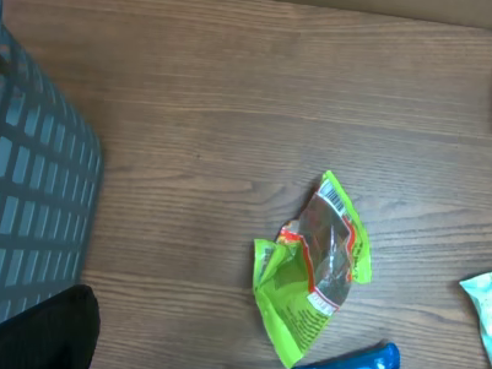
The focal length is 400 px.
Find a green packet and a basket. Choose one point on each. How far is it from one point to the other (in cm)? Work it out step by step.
Green packet: at (309, 264), depth ≈ 40.8 cm
Basket: at (4, 150), depth ≈ 26.8 cm
Offset across the image ≈ 23.7 cm
Depth offset = 40.8 − 26.8 = 14.0 cm
Straight-line distance = √(offset across the image² + depth offset²) = √(23.7² + 14.0²) = 27.5 cm
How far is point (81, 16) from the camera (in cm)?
52.7
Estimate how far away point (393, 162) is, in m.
0.500
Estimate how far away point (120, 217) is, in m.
0.466
